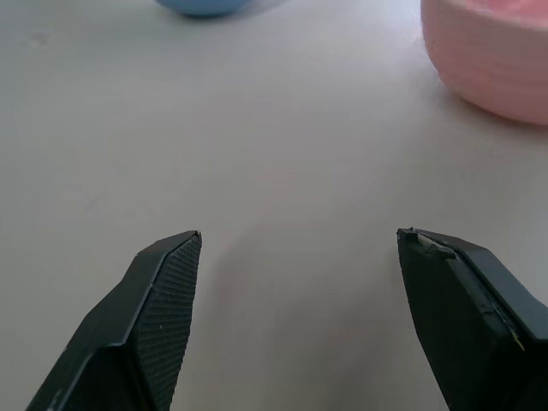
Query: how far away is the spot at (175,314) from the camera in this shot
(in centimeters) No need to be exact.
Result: 7 centimeters
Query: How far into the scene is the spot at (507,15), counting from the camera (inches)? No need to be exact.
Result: 5 inches
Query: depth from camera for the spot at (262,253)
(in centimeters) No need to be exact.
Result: 12 centimeters
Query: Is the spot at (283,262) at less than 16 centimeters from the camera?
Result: yes
